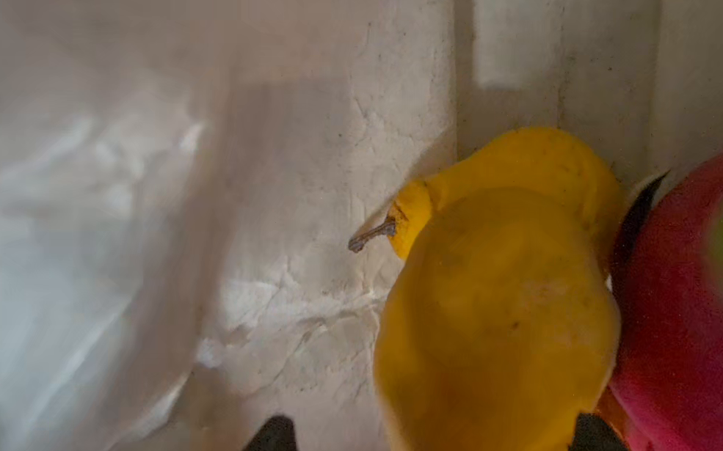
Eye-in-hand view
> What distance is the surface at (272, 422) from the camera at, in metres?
0.096
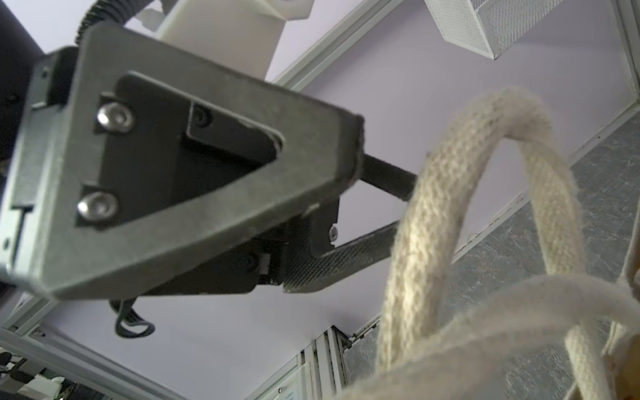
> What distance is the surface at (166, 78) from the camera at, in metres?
0.104
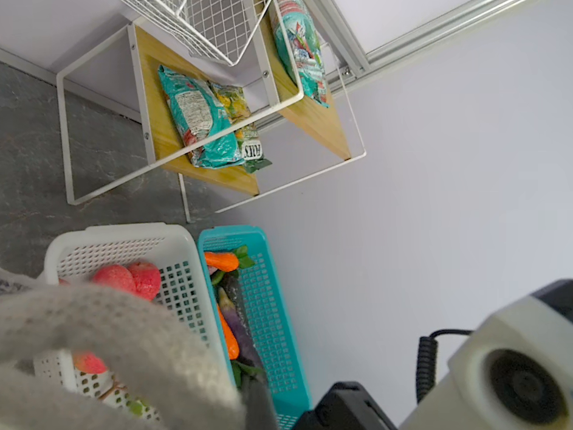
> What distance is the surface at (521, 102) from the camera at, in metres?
0.761
